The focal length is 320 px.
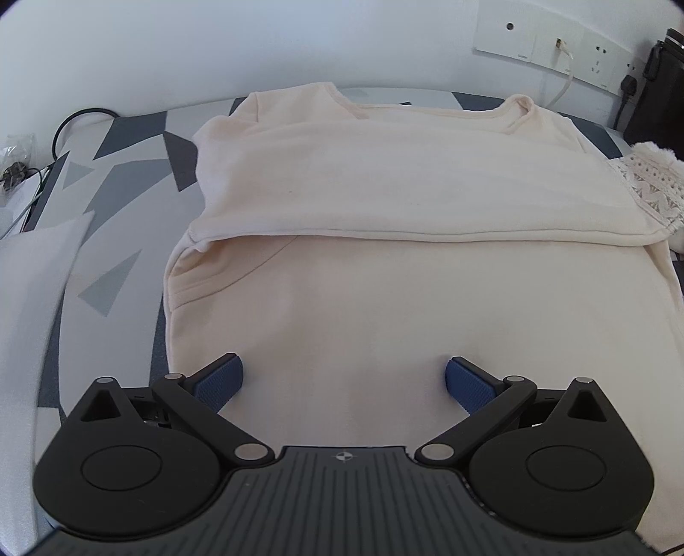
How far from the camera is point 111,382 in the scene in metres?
0.081

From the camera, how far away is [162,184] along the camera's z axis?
23.4 centimetres

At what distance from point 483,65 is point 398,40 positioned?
113 mm

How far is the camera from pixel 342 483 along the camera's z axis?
52mm

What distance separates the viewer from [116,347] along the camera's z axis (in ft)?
0.511

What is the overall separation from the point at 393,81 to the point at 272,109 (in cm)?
16.8

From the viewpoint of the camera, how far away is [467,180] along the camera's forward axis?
0.672 ft

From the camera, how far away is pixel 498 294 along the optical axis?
0.173m

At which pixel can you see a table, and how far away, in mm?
(115, 180), 246 mm

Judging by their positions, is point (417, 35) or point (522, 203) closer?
point (522, 203)

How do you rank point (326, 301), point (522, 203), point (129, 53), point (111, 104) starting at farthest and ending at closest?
point (111, 104) > point (129, 53) > point (522, 203) > point (326, 301)

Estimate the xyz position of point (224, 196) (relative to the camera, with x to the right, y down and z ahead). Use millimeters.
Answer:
(-71, -53, 178)

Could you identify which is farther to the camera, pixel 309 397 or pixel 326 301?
pixel 326 301

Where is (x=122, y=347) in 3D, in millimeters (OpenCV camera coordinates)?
(-131, 38, 156)

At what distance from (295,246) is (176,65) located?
0.303 meters

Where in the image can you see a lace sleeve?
(650, 188)

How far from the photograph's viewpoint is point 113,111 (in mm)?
297

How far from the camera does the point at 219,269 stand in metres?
0.178

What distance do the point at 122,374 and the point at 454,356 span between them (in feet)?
0.607
